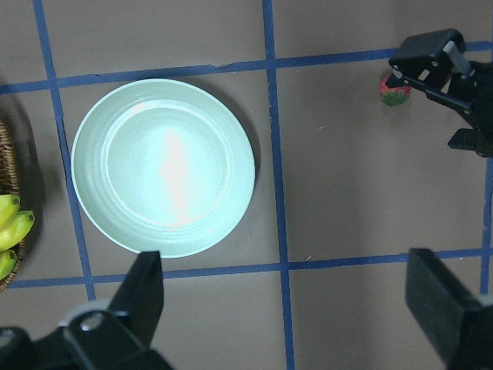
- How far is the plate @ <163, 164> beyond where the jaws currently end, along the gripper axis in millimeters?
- 294 mm.
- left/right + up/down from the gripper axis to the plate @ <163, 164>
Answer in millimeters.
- 120 mm left and 29 mm down.
